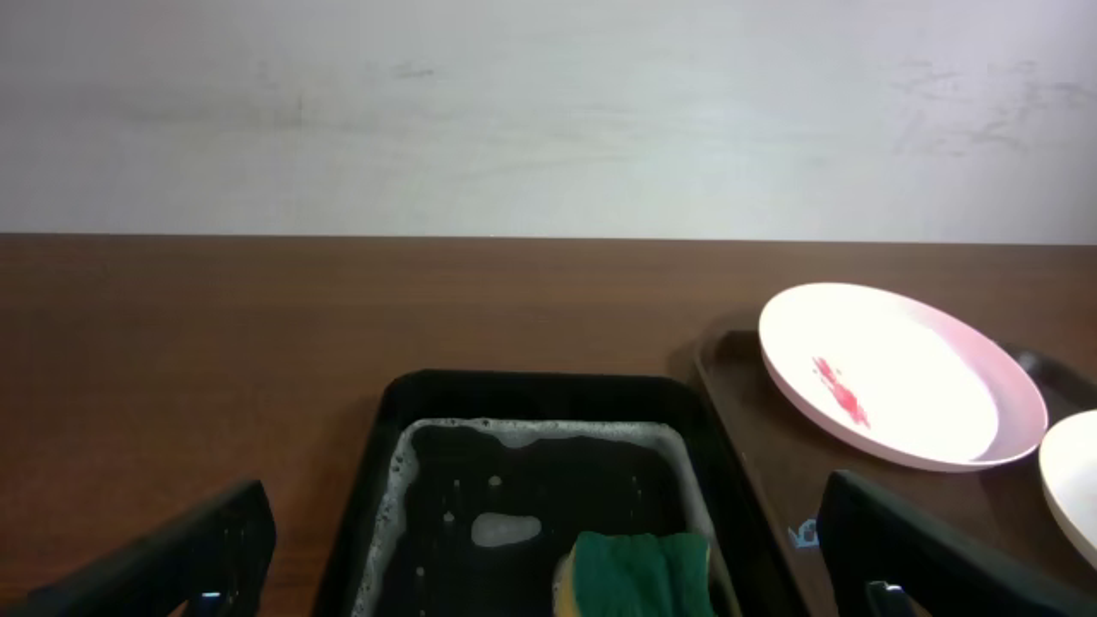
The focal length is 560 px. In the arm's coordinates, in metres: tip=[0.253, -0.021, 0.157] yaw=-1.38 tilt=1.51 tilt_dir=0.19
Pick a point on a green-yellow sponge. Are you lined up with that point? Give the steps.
Green-yellow sponge: at (629, 575)
Where the gripper would land, going straight down: below the picture
Offset right in the picture ≈ 0.044 m
Offset up in the picture ≈ 0.085 m
Picture right, in the arm's axes = (cos(yaw), sin(yaw)) = (cos(-1.38), sin(-1.38)) = (0.190, -0.982)
Picture up, in the arm's axes = (-sin(yaw), cos(yaw)) = (0.982, 0.190)
Move = offset right * picture right + offset up * picture up = 0.044 * (0.190, -0.982) + 0.085 * (0.982, 0.190) = (0.092, -0.027) m
Target = tip + move = (0.253, -0.021) + (0.092, -0.027) = (0.345, -0.048) m
Distance to move = sqrt(0.092^2 + (-0.027)^2) = 0.096 m
Lined up (within 0.02 m)? 0.096 >= 0.02, so no
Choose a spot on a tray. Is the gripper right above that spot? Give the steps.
Tray: at (988, 503)
Where the gripper would land, going straight down: below the picture
Offset right in the picture ≈ 0.272 m
Offset up in the picture ≈ 0.161 m
Picture right, in the arm's axes = (cos(yaw), sin(yaw)) = (cos(-1.38), sin(-1.38)) = (0.190, -0.982)
Picture up, in the arm's axes = (-sin(yaw), cos(yaw)) = (0.982, 0.190)
Move = offset right * picture right + offset up * picture up = 0.272 * (0.190, -0.982) + 0.161 * (0.982, 0.190) = (0.210, -0.237) m
Target = tip + move = (0.253, -0.021) + (0.210, -0.237) = (0.463, -0.258) m
Distance to move = sqrt(0.210^2 + (-0.237)^2) = 0.317 m
Lined up (within 0.02 m)? 0.317 >= 0.02, so no
